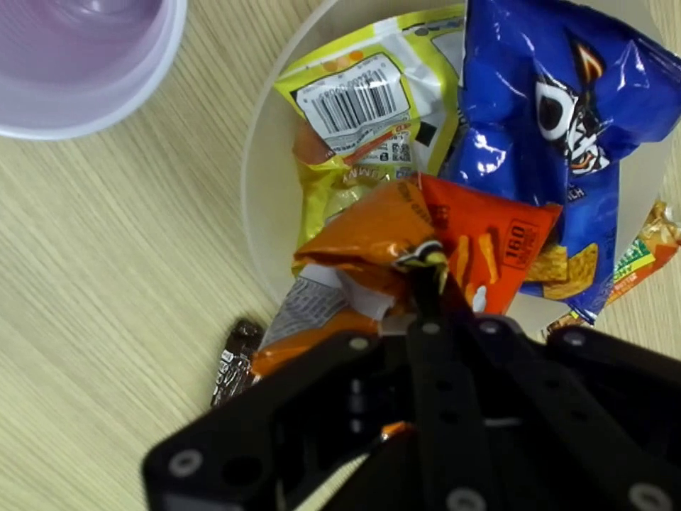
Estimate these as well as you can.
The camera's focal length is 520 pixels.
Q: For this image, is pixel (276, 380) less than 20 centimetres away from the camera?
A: Yep
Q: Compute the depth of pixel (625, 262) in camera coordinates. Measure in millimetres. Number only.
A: 348
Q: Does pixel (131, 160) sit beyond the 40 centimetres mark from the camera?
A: Nope
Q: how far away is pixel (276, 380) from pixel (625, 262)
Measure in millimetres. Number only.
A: 315
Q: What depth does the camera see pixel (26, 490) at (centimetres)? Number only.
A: 38.6
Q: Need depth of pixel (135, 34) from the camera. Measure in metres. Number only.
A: 0.239
